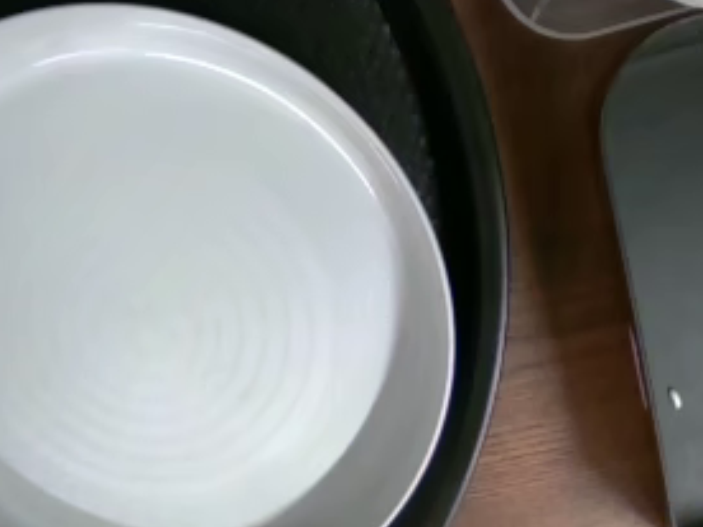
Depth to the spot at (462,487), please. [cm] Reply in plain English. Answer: The distance between the lens and the spot at (462,487) is 24.7cm.
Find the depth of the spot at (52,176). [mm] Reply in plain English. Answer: The camera is separated from the spot at (52,176) by 245mm.
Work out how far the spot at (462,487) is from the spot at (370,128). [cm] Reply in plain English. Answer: The spot at (462,487) and the spot at (370,128) are 11.0cm apart.
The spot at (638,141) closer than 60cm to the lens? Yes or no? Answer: Yes
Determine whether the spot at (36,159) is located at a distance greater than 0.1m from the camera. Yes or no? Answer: Yes
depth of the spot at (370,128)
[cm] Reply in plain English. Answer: The spot at (370,128) appears at a camera distance of 22.0cm.
